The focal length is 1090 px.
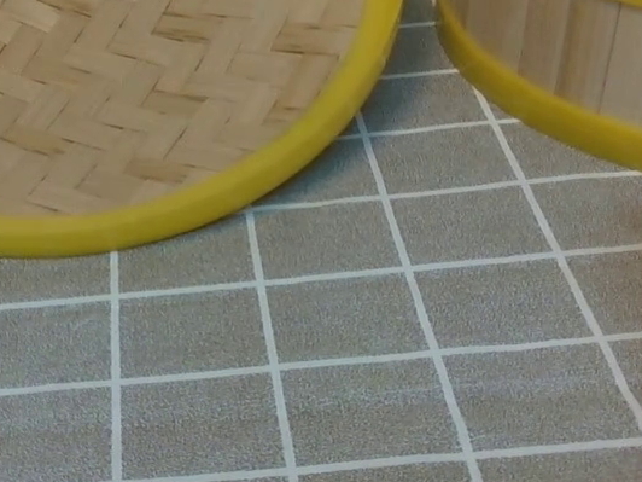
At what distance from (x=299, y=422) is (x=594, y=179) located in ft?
0.503

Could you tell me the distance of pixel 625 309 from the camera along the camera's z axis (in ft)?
1.142

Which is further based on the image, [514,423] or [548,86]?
[548,86]

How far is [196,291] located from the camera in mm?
352

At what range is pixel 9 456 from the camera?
296 mm

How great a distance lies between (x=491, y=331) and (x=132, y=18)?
0.682ft

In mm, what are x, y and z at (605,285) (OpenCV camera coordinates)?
(87, 14, 356)

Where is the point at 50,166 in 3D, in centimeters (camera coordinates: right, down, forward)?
(-9.9, -2.8, 39.5)

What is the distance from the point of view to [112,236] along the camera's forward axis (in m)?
0.365

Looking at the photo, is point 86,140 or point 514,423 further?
point 86,140

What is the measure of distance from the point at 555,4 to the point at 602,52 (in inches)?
0.91

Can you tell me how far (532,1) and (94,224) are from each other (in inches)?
6.72

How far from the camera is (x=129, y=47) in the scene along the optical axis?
1.443 feet

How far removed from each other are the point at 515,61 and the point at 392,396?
0.158 meters

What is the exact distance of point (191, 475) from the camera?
29.3cm

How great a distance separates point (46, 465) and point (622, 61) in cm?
23.1

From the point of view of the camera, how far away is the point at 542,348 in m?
0.335

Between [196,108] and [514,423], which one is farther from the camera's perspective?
[196,108]

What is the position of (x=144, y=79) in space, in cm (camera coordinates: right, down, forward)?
(-6.9, -6.4, 42.8)

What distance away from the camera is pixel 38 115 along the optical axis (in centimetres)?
41.4

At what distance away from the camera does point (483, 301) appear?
1.150 feet
